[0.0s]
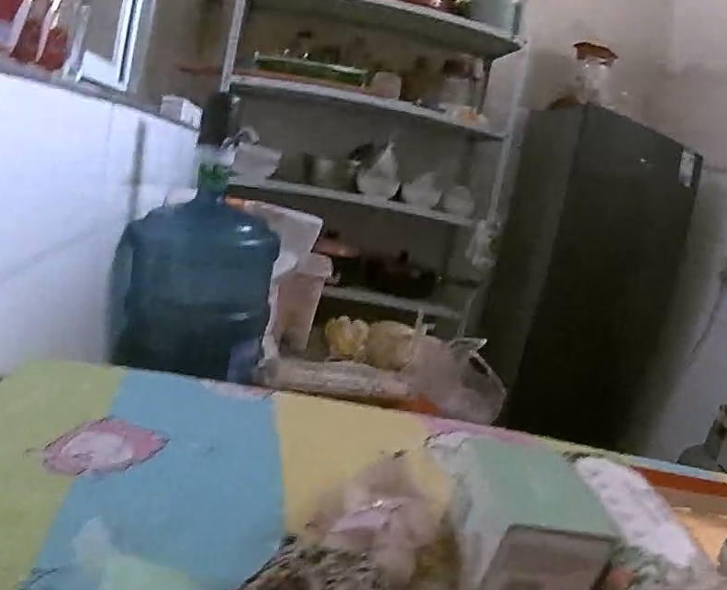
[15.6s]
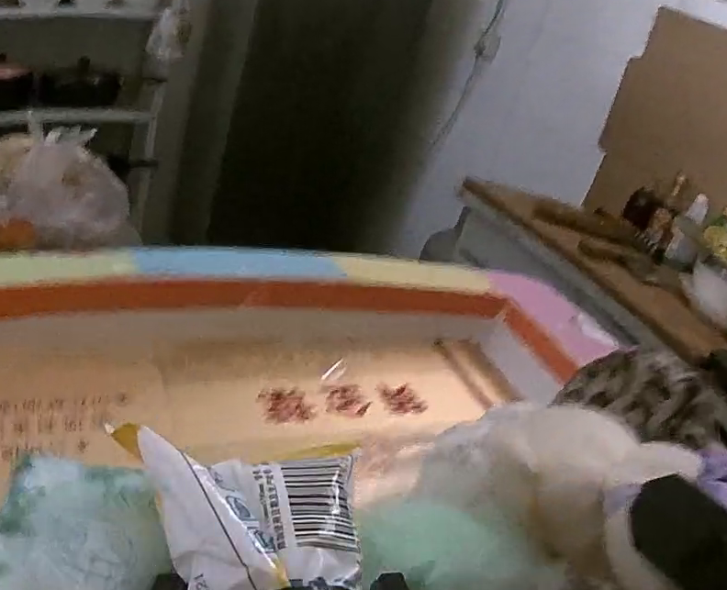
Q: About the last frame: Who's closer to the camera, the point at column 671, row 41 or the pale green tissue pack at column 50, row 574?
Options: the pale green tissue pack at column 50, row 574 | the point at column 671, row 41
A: the pale green tissue pack at column 50, row 574
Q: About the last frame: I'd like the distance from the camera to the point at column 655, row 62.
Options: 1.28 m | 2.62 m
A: 1.28 m
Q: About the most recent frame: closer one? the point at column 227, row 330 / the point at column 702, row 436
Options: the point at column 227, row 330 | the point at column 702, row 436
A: the point at column 702, row 436
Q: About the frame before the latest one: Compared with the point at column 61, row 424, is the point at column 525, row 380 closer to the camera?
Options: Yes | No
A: No
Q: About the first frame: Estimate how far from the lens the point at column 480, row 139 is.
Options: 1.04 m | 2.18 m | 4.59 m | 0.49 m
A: 2.18 m
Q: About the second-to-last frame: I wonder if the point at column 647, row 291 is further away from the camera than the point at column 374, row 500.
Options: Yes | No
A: Yes
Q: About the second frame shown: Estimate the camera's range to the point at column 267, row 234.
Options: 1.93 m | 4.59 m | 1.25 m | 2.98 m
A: 1.93 m
